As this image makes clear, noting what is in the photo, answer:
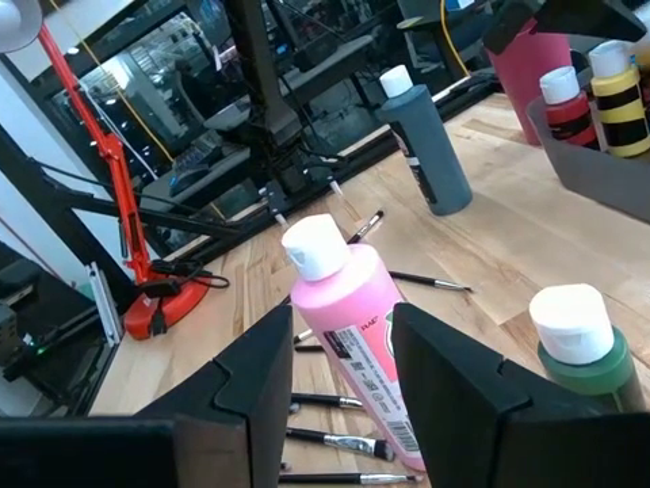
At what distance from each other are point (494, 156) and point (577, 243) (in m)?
0.227

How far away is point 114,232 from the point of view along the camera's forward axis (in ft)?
2.442

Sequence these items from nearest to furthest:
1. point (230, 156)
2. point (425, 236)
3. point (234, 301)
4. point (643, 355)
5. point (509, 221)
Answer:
point (643, 355) < point (509, 221) < point (425, 236) < point (234, 301) < point (230, 156)

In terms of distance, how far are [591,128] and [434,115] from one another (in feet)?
0.462

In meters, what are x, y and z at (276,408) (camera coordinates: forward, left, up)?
(0.078, 0.009, -0.030)

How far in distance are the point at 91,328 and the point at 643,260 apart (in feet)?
2.468

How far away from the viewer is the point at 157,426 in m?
0.034

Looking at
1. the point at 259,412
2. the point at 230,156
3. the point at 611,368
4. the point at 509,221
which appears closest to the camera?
the point at 259,412

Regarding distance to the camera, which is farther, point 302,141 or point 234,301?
point 302,141

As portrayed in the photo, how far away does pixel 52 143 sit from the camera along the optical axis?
310.3cm

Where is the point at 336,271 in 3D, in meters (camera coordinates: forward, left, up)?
(0.208, -0.005, -0.013)

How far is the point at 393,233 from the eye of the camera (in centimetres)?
52.3

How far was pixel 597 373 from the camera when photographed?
0.560 feet

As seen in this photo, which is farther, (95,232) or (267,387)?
(95,232)

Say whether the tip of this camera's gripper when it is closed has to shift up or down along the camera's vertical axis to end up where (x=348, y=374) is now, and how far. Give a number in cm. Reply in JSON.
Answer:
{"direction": "down", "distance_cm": 4.8}

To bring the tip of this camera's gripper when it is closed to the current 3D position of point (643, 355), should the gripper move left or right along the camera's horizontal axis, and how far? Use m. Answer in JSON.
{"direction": "right", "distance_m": 0.175}

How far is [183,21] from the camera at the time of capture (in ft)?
11.966

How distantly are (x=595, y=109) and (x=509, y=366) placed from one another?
42.5 centimetres

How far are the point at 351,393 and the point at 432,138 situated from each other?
0.271m

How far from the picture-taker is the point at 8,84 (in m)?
2.936

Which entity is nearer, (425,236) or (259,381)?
(259,381)

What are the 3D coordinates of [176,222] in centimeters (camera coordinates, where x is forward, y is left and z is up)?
(74.4, 25.6, 3.6)

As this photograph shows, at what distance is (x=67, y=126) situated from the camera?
10.606 feet

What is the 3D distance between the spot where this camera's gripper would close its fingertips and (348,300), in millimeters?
93

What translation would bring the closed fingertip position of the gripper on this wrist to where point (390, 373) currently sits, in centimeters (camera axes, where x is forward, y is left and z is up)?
(10.9, -2.6, -4.5)

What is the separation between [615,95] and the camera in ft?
1.266

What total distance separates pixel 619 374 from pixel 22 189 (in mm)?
764
